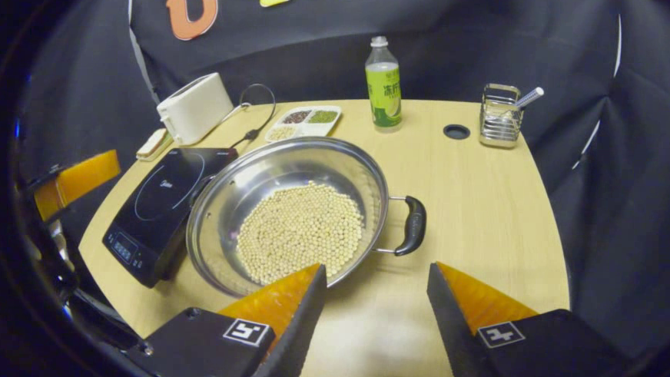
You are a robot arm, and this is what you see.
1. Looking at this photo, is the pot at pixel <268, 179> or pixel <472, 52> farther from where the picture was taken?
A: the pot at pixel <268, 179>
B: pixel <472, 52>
B
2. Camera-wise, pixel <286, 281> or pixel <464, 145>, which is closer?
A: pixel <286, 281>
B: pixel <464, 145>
A
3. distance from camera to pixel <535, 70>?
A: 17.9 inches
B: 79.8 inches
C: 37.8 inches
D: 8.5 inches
A
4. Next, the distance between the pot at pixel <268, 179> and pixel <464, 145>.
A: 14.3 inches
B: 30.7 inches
A
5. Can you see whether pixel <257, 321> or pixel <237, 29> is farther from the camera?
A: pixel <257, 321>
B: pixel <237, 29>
B
